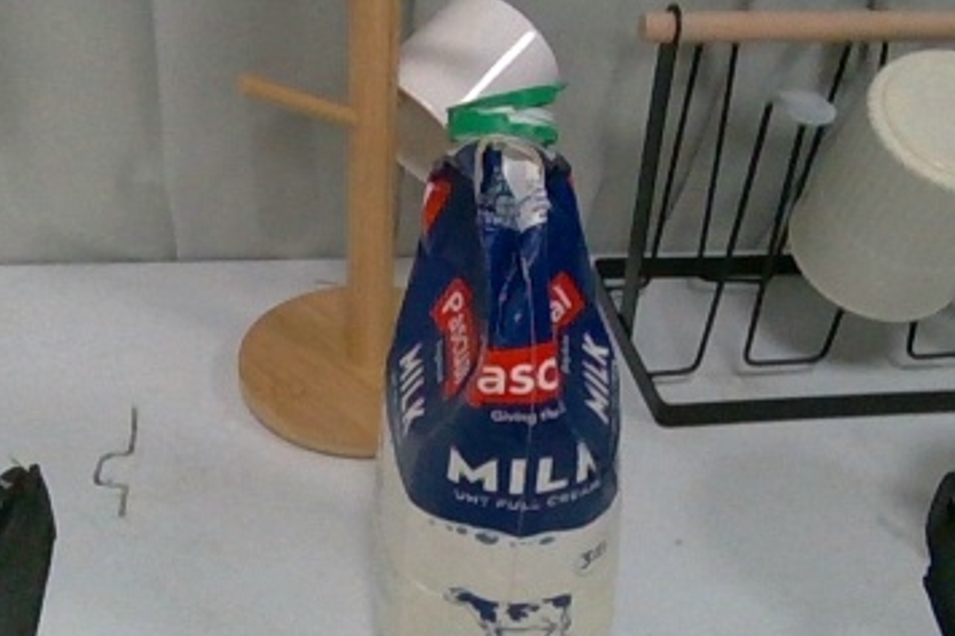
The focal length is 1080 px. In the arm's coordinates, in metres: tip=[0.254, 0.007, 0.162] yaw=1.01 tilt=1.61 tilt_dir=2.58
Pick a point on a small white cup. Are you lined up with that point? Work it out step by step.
Small white cup: at (476, 49)
Where the gripper would land, going straight down: below the image
Offset right in the image ≈ 0.041 m
Offset up in the image ≈ 0.373 m
Image right, in the arm's axes = (cos(yaw), sin(yaw)) = (cos(1.01), sin(1.01)) = (0.532, 0.847)
Image up, in the arm's axes = (-sin(yaw), cos(yaw)) = (-0.847, 0.532)
Move = offset right · image right + offset up · image up = 0.041 · (0.532, 0.847) + 0.373 · (-0.847, 0.532) = (-0.294, 0.233) m
New position = tip + move = (0.254, 0.007) + (-0.294, 0.233) = (-0.040, 0.240) m
Length of the move = √((-0.294)² + 0.233²) = 0.375 m
Lined up (within 0.02 m)? 0.375 ≥ 0.02, so no
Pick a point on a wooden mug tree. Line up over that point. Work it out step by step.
Wooden mug tree: at (309, 363)
Where the gripper would land, going straight down: below the image
Offset right in the image ≈ -0.028 m
Offset up in the image ≈ 0.353 m
Image right, in the arm's axes = (cos(yaw), sin(yaw)) = (cos(1.01), sin(1.01)) = (0.532, 0.847)
Image up, in the arm's axes = (-sin(yaw), cos(yaw)) = (-0.847, 0.532)
Move = offset right · image right + offset up · image up = -0.028 · (0.532, 0.847) + 0.353 · (-0.847, 0.532) = (-0.314, 0.164) m
New position = tip + move = (0.254, 0.007) + (-0.314, 0.164) = (-0.060, 0.171) m
Length of the move = √((-0.314)² + 0.164²) = 0.354 m
Lined up before moving (within 0.02 m)? 0.354 ≥ 0.02, so no
